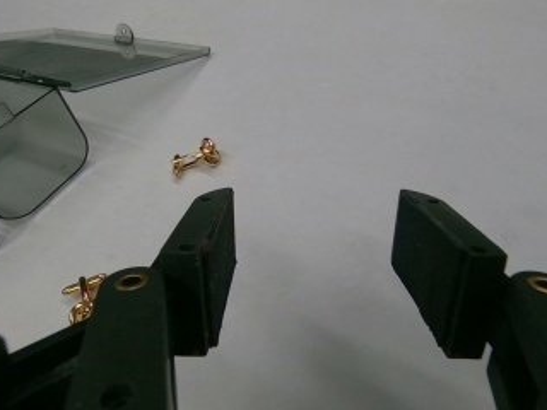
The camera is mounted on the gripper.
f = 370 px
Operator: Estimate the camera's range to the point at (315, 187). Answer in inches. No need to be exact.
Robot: ~7 inches
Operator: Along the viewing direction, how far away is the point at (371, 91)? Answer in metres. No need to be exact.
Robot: ~0.23 metres
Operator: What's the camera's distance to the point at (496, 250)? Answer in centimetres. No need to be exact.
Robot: ~7 centimetres
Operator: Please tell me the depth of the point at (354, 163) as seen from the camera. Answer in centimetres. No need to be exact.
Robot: ~19 centimetres
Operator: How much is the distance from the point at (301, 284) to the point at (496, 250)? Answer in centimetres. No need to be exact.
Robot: ~8 centimetres
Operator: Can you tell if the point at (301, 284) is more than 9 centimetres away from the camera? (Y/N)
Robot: Y
